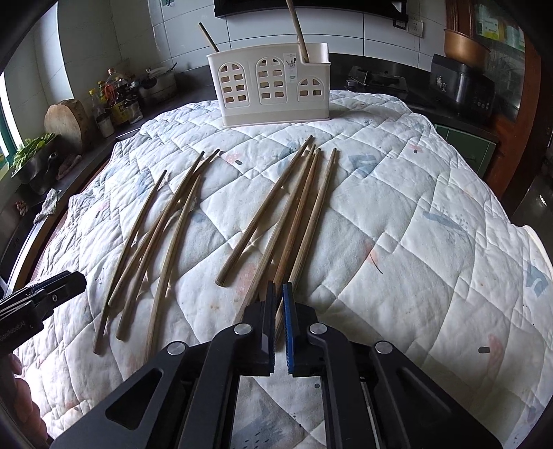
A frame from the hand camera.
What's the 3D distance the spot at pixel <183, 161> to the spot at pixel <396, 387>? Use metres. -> 0.330 m
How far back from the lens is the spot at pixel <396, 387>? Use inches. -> 1.8 in
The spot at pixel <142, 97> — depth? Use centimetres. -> 68.0 cm
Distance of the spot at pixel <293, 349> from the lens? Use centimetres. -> 7.1 cm
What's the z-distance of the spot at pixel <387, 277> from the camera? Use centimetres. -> 14.0 cm
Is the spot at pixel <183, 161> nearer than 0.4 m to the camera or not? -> yep
